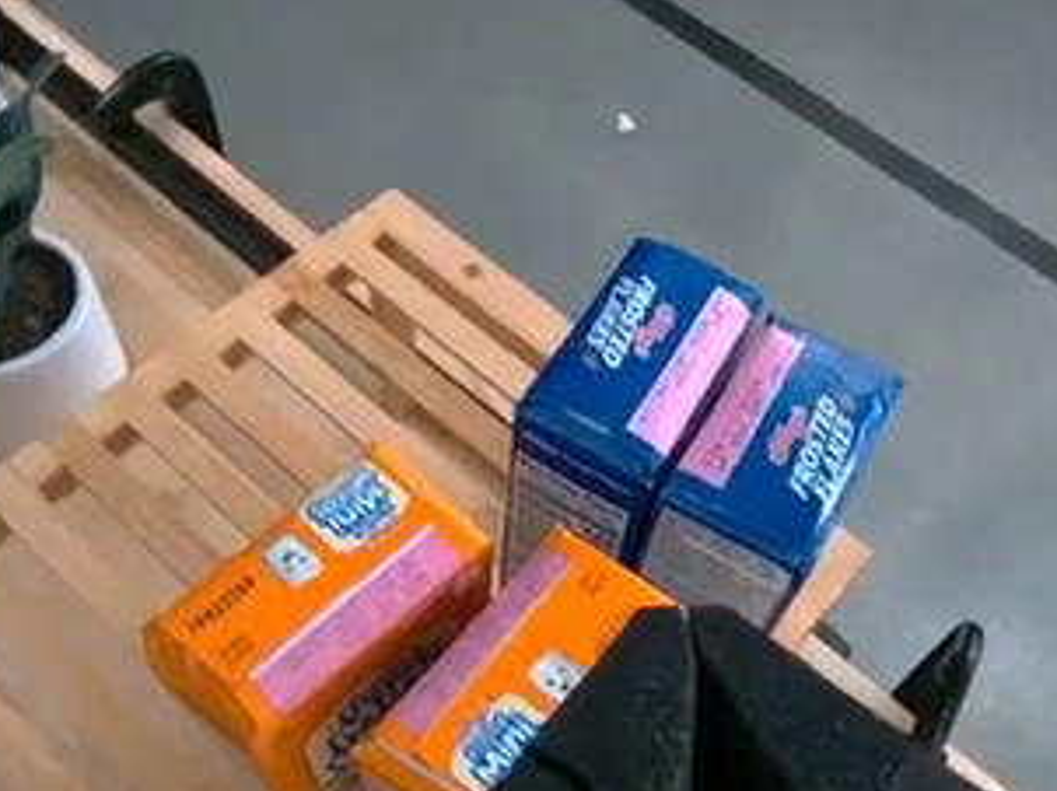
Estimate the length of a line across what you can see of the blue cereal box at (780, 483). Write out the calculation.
Actual size ≈ 4.1 cm
Edges: (694, 439), (837, 513)
Size in the image = √((837 − 694)² + (513 − 439)²) = 161 px
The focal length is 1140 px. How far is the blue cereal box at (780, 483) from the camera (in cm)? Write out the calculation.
Distance from the camera = focal length × actual size / size in the image = 1140 × 4.1 / 161 = 29.0 cm
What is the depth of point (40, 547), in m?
0.393
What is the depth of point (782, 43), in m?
2.129
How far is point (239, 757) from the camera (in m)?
0.362
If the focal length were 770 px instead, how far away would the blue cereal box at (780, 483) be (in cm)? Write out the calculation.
Distance from the camera = focal length × actual size / size in the image = 770 × 4.1 / 161 = 19.6 cm
